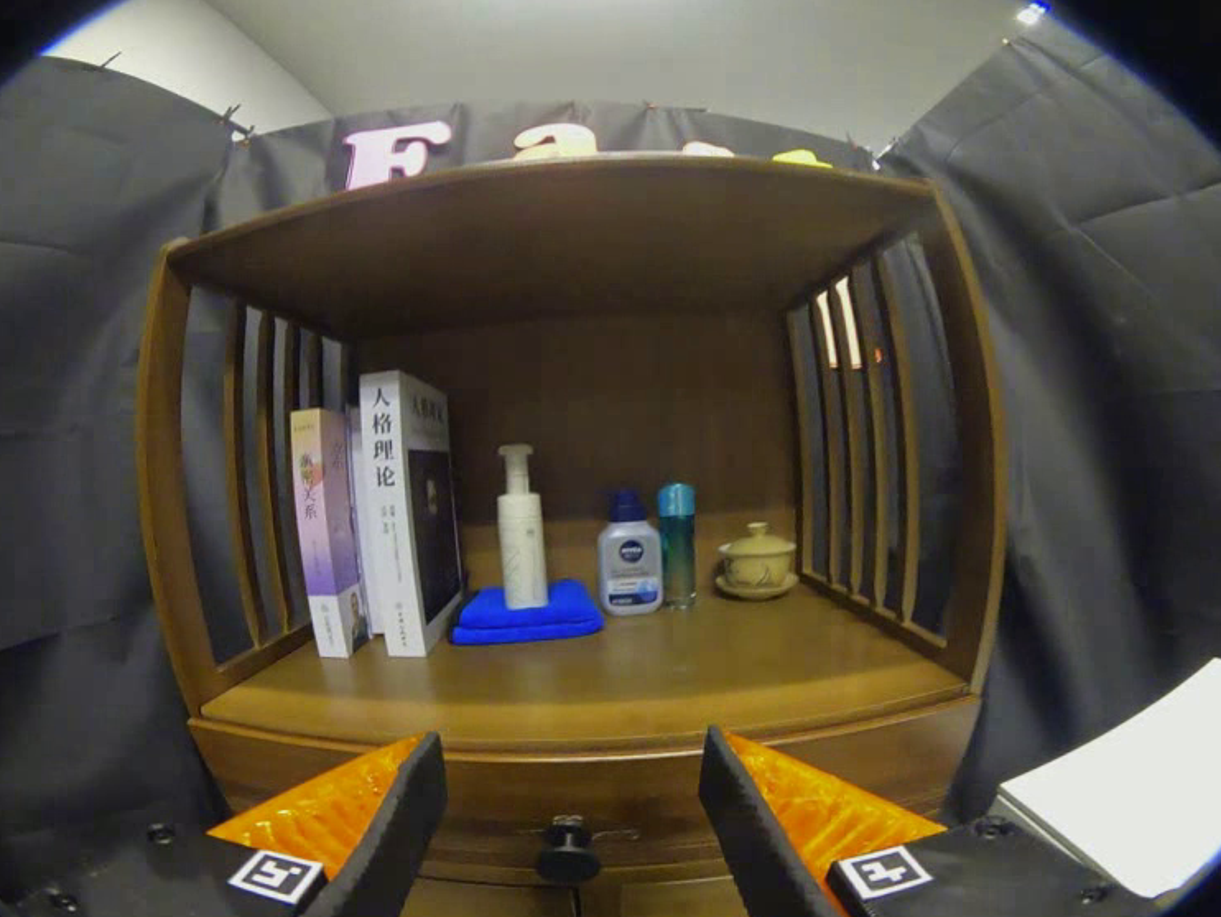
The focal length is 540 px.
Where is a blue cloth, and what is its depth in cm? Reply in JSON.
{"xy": [491, 624], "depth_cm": 45.1}
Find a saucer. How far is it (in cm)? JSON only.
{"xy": [739, 591], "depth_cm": 52.9}
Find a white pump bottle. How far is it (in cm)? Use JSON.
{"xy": [520, 525], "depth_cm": 50.6}
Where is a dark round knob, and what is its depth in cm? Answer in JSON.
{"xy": [571, 863], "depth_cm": 23.9}
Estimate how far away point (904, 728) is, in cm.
26.0
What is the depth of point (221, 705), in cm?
29.9
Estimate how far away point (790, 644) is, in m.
0.399
